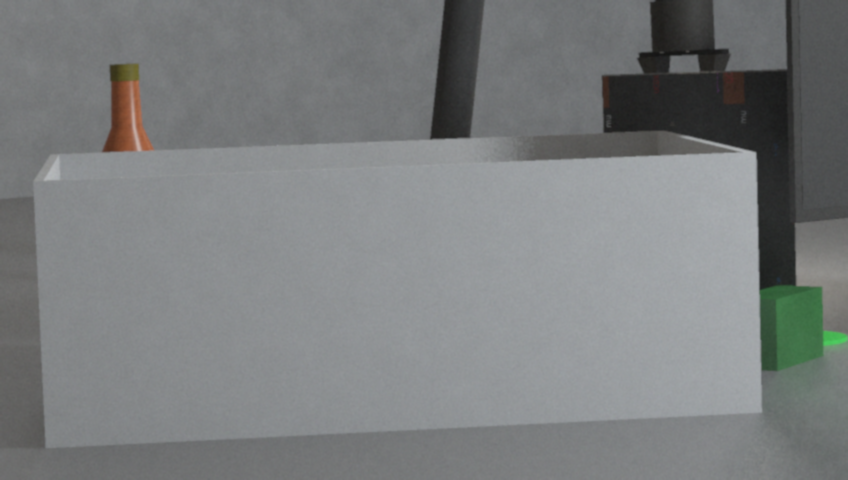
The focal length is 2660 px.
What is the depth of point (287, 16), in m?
5.44
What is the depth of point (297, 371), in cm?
220.4
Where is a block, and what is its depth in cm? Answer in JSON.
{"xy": [790, 326], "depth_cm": 250.9}
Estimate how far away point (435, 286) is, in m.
2.21
